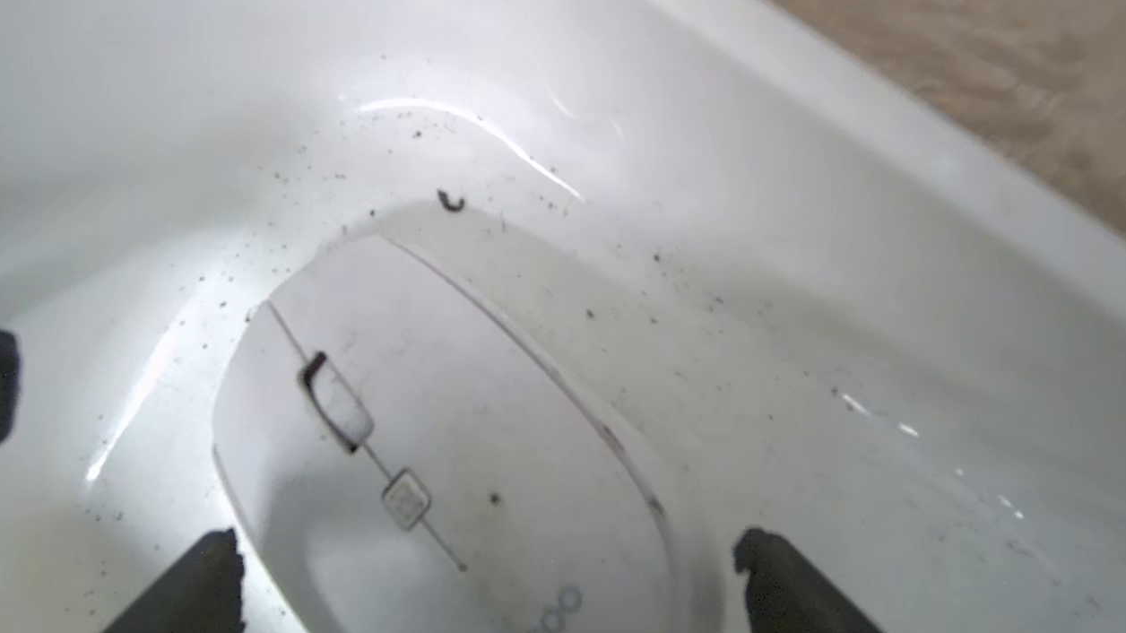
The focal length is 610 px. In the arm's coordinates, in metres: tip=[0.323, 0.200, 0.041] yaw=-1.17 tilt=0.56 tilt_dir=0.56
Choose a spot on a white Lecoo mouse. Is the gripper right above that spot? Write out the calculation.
White Lecoo mouse: pixel (459, 489)
Going straight down, the gripper lands at: (494, 574)
Error right in the picture ≈ -0.006 m
Error up in the picture ≈ 0.012 m
Picture right, in the arm's axes = (cos(yaw), sin(yaw)) = (cos(-1.17), sin(-1.17)) = (0.390, -0.921)
Picture up, in the arm's axes = (-sin(yaw), cos(yaw)) = (0.921, 0.390)
Move = error right × picture right + error up × picture up = -0.006 × (0.390, -0.921) + 0.012 × (0.921, 0.390) = (0.009, 0.010) m
Target = tip + move = (0.323, 0.200) + (0.009, 0.010) = (0.332, 0.210) m
Distance to move = √(0.009² + 0.010²) = 0.013 m
Lined up (within 0.02 m)? 0.013 < 0.02, so yes
